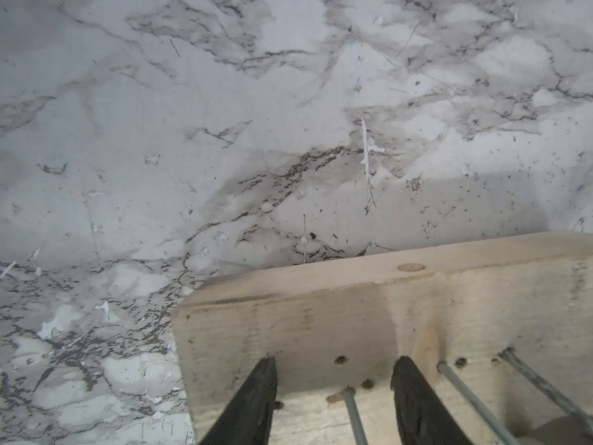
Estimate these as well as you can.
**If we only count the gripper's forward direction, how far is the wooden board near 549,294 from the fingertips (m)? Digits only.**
0.017

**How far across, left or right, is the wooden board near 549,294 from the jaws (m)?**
right 0.089

